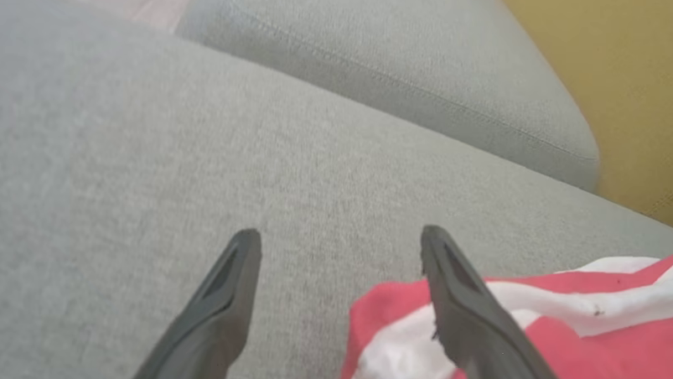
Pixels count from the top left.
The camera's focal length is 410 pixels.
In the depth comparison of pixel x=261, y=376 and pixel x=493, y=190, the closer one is pixel x=261, y=376.
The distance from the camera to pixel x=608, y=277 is 19.8 centimeters.
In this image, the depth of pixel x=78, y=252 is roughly 13.0 centimeters.
